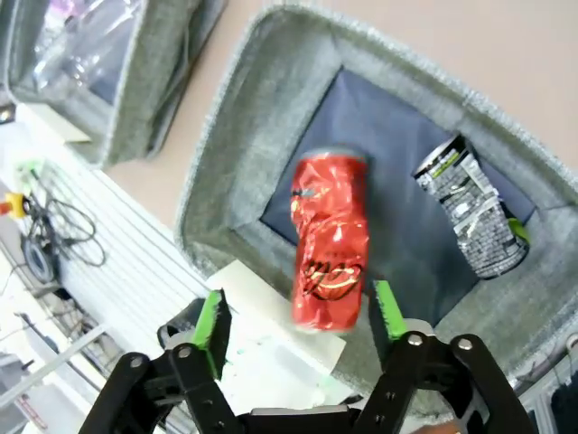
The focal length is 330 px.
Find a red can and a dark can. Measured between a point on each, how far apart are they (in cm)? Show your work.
Red can: pixel (330, 241), depth ≈ 21.7 cm
Dark can: pixel (471, 219), depth ≈ 21.2 cm
Offset in the image plane ≈ 10.5 cm
Depth offset = 21.7 - 21.2 = 0.5 cm
Distance = √(offset in the image plane² + depth offset²) = √(10.5² + 0.5²) = 10.5 cm
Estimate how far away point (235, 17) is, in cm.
27.4
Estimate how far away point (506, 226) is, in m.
0.202
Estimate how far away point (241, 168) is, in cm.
29.1
